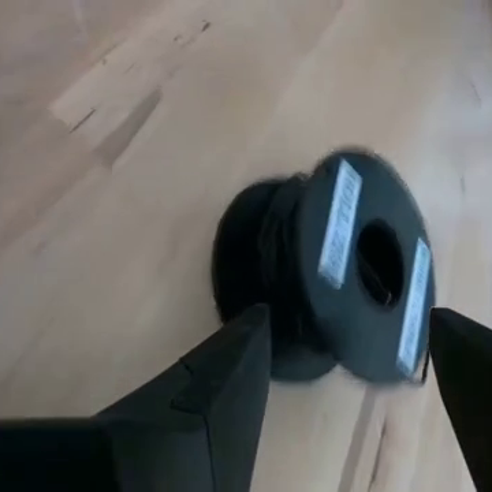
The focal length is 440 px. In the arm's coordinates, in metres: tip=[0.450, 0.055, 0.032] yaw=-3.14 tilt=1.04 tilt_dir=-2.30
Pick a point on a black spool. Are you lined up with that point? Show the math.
Black spool: at (343, 267)
Where the gripper would land if it went straight down: (349, 323)
Error right in the image ≈ -0.004 m
Error up in the image ≈ 0.013 m
Image right, in the arm's axes = (cos(yaw), sin(yaw)) = (cos(-3.14), sin(-3.14)) = (-1.000, -0.002)
Image up, in the arm's axes = (-sin(yaw), cos(yaw)) = (0.002, -1.000)
Move = error right · image right + error up · image up = -0.004 · (-1.000, -0.002) + 0.013 · (0.002, -1.000) = (0.004, -0.013) m
Goal = tip + move = (0.450, 0.055) + (0.004, -0.013) = (0.454, 0.042) m
Distance to move = √(0.004² + (-0.013)²) = 0.014 m
Lined up (within 0.02 m)? 0.014 < 0.02, so yes
